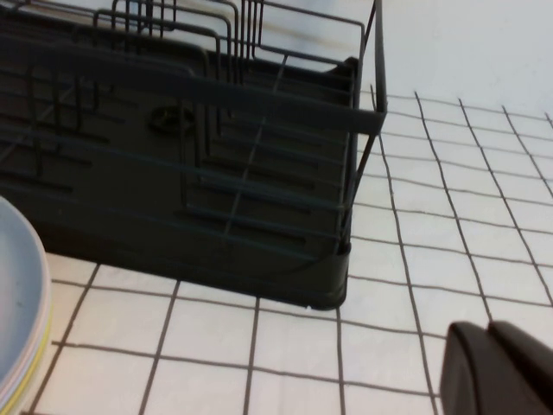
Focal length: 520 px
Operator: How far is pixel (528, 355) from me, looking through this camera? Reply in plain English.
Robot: Close to 10 centimetres.
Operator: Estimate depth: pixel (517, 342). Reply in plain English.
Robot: It's about 10 centimetres away.
